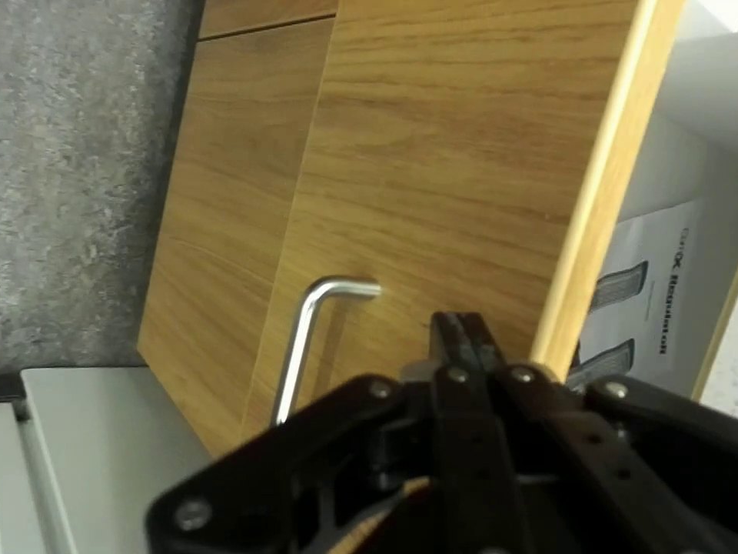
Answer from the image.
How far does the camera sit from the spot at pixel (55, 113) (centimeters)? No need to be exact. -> 81 centimeters.
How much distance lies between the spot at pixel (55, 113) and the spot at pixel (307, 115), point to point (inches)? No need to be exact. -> 20 inches.
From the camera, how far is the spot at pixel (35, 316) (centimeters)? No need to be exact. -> 87 centimeters.
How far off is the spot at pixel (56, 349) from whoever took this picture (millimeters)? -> 904 millimeters.
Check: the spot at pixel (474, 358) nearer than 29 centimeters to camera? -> Yep.
